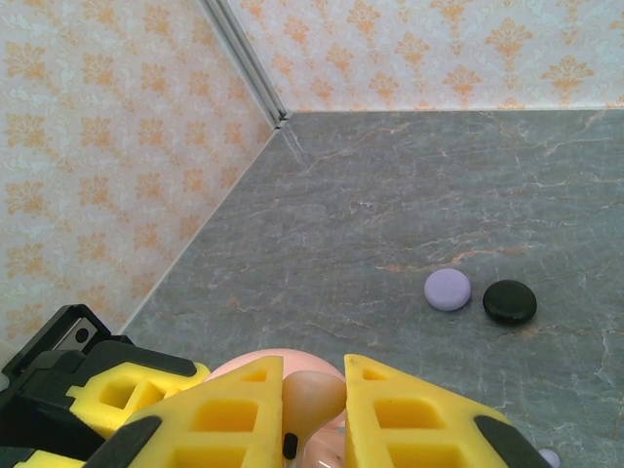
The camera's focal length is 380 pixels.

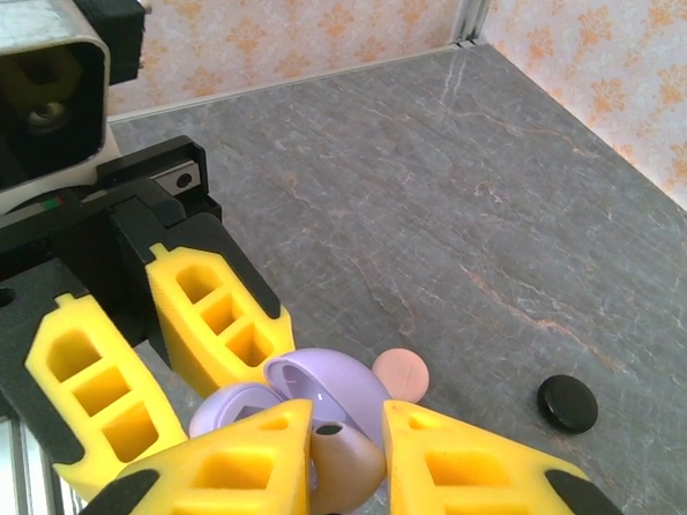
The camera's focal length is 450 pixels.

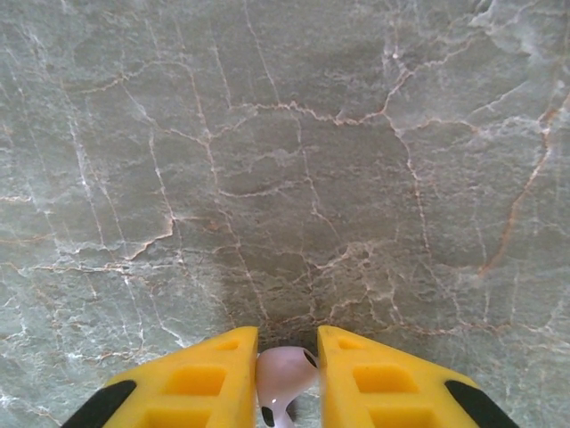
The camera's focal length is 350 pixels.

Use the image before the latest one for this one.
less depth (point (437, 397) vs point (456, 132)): Point (437, 397).
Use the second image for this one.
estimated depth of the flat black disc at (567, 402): 0.38 meters.
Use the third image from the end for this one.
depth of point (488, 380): 0.36 meters.
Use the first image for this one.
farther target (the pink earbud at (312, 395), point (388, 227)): Point (388, 227).
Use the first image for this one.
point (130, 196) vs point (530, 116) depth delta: 0.12 meters.
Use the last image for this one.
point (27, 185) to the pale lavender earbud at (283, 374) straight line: 0.08 meters.
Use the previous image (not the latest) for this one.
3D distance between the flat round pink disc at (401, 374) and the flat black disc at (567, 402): 0.14 meters.
